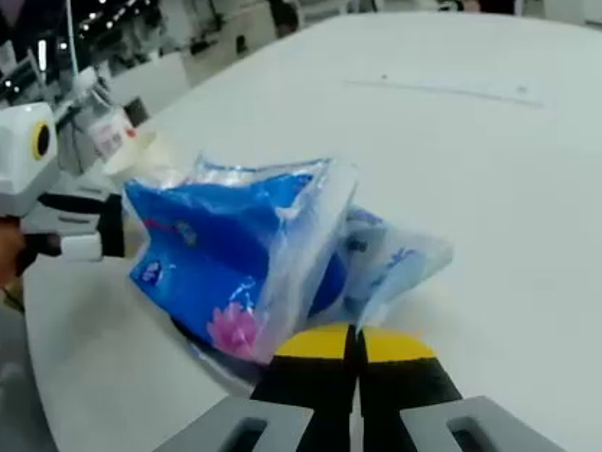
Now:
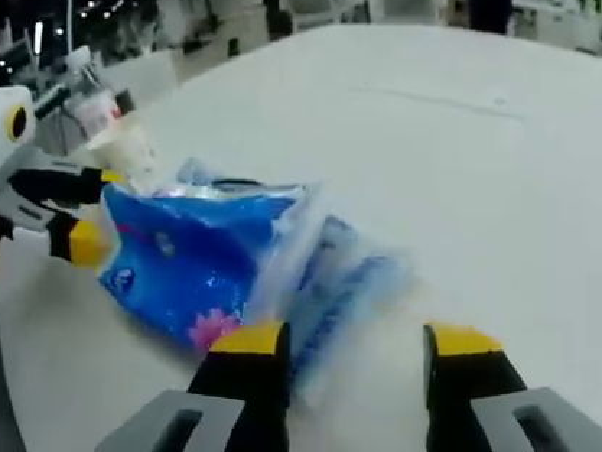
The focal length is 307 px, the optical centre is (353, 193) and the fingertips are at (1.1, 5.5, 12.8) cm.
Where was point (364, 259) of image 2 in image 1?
[395, 254]
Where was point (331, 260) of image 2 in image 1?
[362, 260]
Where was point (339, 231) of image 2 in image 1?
[368, 226]
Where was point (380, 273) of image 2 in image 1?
[409, 268]
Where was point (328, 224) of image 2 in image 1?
[355, 218]
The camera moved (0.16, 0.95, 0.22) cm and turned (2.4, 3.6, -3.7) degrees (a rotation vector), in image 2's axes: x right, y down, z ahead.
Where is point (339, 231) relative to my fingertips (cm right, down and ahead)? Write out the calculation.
Match in image 1: (368, 226)
Lens distortion: small
With the camera's turn undone = (368, 226) rotated by (-2.4, -3.6, 3.7) degrees = (346, 239)
Parallax in y = 239 - 231 = 8 px, too small to triangulate
Depth ~ 20.2 cm
Right of the camera = (x - centre x) * depth / focal length = (339 - 353) * 20.2 / 307 = -0.9 cm
Down from the camera = (y - centre y) * depth / focal length = (231 - 193) * 20.2 / 307 = 2.5 cm
Offset = (right, down, depth) - fingertips = (-0.9, 2.5, 20.2) - (1.1, 5.5, 12.8) = (-2.0, -3.0, 7.4) cm
Is that point where the fingertips would close? no
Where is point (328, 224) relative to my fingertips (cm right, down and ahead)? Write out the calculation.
Match in image 1: (355, 218)
Lens distortion: small
With the camera's turn undone = (355, 218) rotated by (-2.4, -3.6, 3.7) degrees = (334, 230)
Parallax in x = 334 - 328 = 6 px, too small to triangulate
Depth ~ 20.9 cm
Right of the camera = (x - centre x) * depth / focal length = (328 - 353) * 20.9 / 307 = -1.7 cm
Down from the camera = (y - centre y) * depth / focal length = (224 - 193) * 20.9 / 307 = 2.1 cm
Offset = (right, down, depth) - fingertips = (-1.7, 2.1, 20.9) - (1.1, 5.5, 12.8) = (-2.8, -3.4, 8.1) cm
Is that point where the fingertips would close? no
